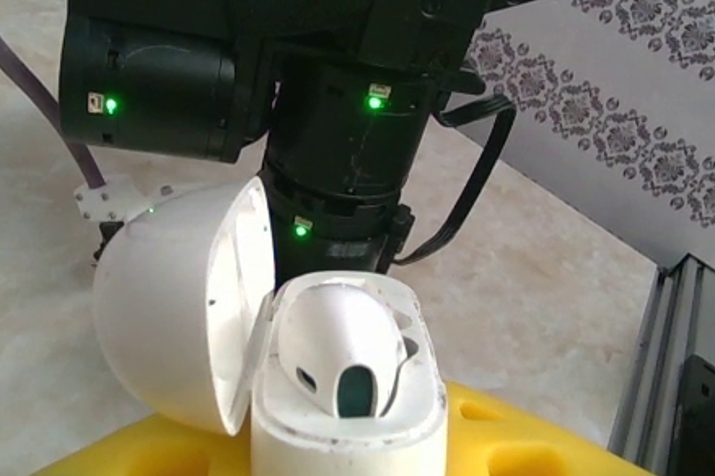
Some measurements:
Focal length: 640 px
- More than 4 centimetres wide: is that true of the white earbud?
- Nope
